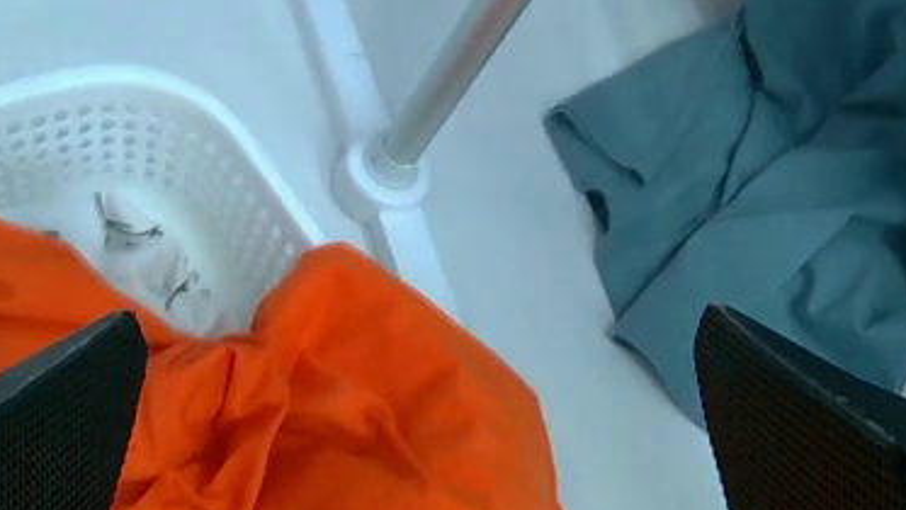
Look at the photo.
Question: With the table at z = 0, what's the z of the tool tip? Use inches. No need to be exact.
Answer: 14 inches.

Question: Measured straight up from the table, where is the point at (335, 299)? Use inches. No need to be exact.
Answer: 3 inches.

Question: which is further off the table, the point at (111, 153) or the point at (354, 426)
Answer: The point at (354, 426).

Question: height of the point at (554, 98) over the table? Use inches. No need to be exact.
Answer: 0 inches.

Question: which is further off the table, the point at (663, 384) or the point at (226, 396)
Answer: The point at (226, 396).

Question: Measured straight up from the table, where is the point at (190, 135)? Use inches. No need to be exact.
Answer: 2 inches.

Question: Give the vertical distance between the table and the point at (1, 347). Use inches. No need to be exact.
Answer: 4 inches.

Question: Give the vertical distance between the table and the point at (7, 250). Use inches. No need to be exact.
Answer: 5 inches.

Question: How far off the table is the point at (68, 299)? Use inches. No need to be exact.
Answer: 4 inches.

